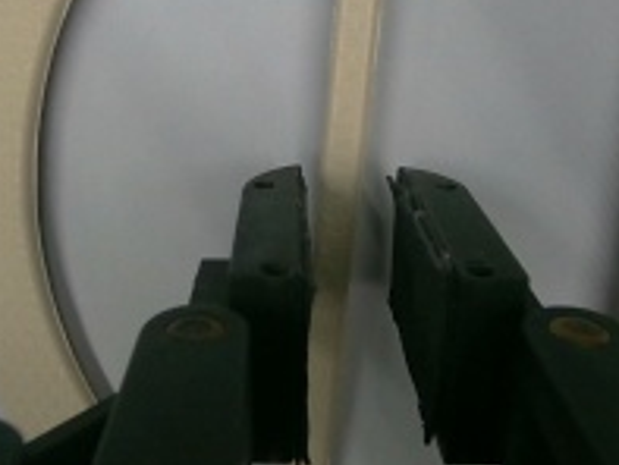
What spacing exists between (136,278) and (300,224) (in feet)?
0.157

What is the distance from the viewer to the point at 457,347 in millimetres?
73

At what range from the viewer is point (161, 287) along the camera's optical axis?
0.118 meters

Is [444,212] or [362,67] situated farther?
[362,67]

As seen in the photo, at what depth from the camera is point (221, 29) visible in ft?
0.351

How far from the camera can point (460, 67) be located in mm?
107

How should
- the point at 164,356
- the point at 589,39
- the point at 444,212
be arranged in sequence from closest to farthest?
the point at 164,356 → the point at 444,212 → the point at 589,39

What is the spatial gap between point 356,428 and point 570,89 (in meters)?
0.067

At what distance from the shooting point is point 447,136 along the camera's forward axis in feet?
0.360

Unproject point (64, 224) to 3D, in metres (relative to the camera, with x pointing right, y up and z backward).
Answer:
(-0.042, 0.001, -0.116)

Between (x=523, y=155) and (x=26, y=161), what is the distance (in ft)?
0.269

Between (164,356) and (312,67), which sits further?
(312,67)

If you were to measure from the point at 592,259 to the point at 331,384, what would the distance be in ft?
0.157

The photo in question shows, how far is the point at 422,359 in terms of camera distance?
0.259 feet

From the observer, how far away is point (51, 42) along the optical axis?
0.109 m

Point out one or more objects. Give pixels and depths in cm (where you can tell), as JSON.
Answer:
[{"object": "hanger", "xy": [356, 42]}, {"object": "curved shoulder", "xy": [4, 73], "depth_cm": 11.0}]

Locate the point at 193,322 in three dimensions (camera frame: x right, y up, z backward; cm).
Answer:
(-1.1, -0.9, -6.7)

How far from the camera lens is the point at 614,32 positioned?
0.105 meters
